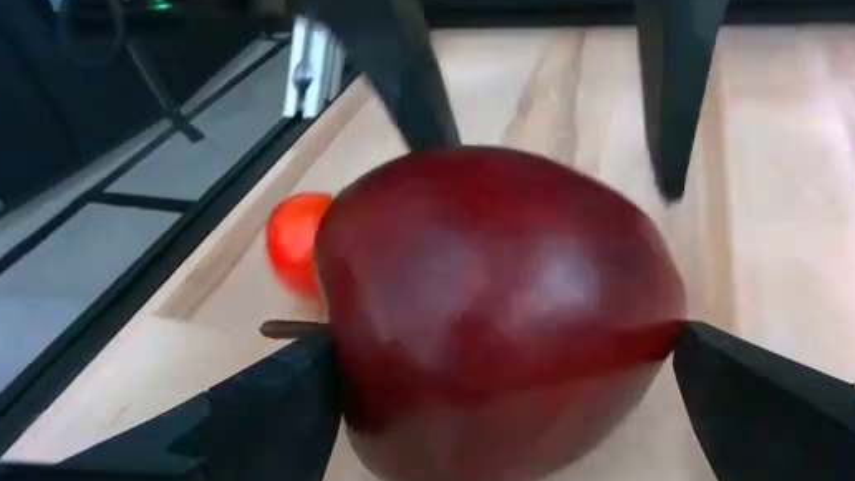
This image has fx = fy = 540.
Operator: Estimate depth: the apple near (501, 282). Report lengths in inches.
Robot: 3.4 inches
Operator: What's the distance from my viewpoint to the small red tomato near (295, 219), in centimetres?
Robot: 15.7 centimetres
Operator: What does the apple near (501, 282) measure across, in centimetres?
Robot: 6.6 centimetres
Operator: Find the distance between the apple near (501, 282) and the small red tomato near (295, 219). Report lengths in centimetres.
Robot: 9.2 centimetres
